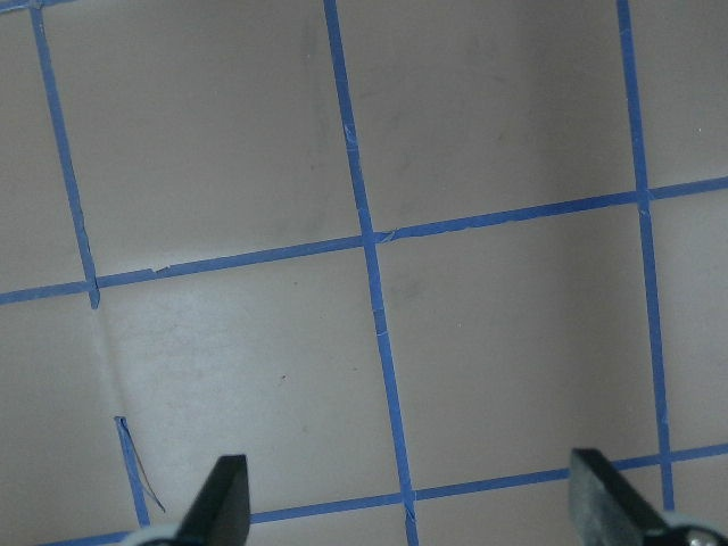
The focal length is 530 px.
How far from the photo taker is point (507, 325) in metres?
0.468

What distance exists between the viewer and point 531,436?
48.1 centimetres

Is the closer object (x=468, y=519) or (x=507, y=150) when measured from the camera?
(x=507, y=150)

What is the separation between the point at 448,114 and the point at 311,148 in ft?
0.392

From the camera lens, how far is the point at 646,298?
1.523 ft

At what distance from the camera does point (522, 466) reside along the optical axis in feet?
1.589

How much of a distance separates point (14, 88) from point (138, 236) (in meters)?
0.160

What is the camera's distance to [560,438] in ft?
1.578

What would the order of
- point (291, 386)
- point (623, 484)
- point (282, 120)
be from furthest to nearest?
point (291, 386)
point (282, 120)
point (623, 484)

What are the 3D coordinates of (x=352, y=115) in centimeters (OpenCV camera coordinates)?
(-1.2, -13.3, 44.6)

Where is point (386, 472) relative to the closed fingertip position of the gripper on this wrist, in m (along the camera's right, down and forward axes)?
(0.006, 0.126, 0.326)

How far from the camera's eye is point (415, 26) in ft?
1.432

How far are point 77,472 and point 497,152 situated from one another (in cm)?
47.6

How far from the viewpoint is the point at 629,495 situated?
11.8 cm

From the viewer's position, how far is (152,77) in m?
0.443

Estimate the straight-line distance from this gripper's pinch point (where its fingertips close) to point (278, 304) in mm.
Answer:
320

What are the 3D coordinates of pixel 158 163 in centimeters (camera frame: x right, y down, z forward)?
(-17.7, -9.4, 45.1)

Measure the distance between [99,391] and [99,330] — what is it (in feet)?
0.187

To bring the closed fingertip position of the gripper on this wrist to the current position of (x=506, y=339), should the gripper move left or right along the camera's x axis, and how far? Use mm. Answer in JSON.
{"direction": "right", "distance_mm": 113}

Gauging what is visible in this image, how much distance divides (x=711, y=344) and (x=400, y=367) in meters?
0.277

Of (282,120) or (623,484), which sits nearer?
(623,484)

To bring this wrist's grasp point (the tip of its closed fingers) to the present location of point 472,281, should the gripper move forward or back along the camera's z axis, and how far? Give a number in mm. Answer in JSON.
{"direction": "forward", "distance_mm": 303}

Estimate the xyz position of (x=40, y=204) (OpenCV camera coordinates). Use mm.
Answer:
(-282, -60, 456)

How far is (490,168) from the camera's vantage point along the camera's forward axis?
0.451 m

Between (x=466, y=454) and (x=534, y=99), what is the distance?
0.317 meters

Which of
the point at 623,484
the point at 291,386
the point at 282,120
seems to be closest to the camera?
the point at 623,484
